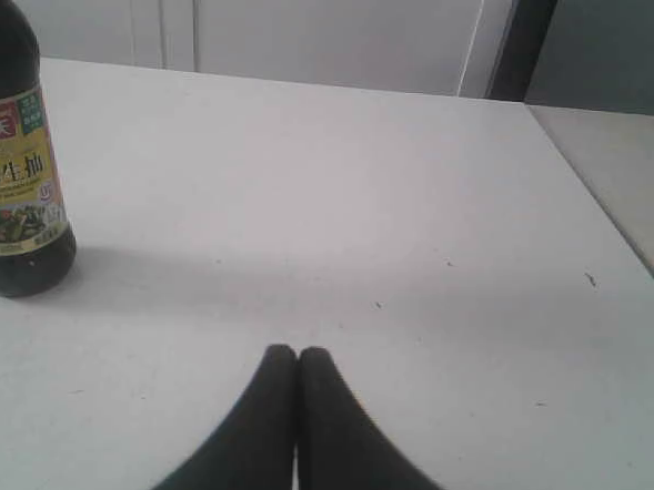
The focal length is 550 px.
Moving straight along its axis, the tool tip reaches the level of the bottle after one hundred ninety-three millimetres.
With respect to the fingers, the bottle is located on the left.
